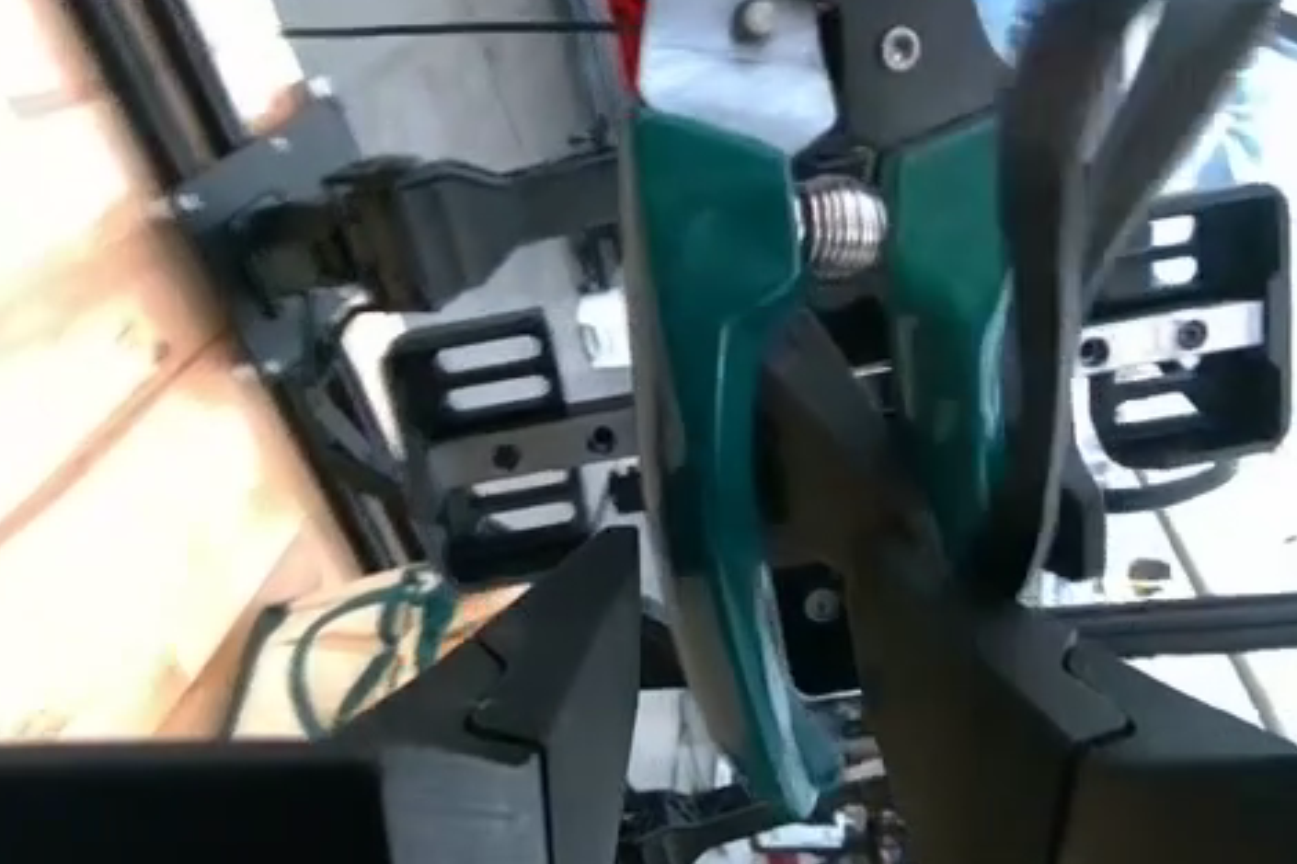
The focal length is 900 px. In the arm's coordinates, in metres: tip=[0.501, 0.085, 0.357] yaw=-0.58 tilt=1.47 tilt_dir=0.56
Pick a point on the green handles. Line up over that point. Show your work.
Green handles: pixel (705, 360)
Spot straight below the gripper: (731, 577)
Offset right in the image ≈ -0.022 m
Offset up in the image ≈ 0.015 m
Image right, in the arm's axes = (cos(yaw), sin(yaw)) = (cos(-0.58), sin(-0.58)) = (0.836, -0.548)
Image up, in the arm's axes = (-sin(yaw), cos(yaw)) = (0.548, 0.836)
Move = offset right × image right + offset up × image up = -0.022 × (0.836, -0.548) + 0.015 × (0.548, 0.836) = (-0.010, 0.025) m
Goal = tip + move = (0.501, 0.085) + (-0.010, 0.025) = (0.491, 0.110) m
Distance to move = √((-0.010)² + 0.025²) = 0.027 m
Already lined up (within 0.02 m)? 0.027 ≥ 0.02, so no
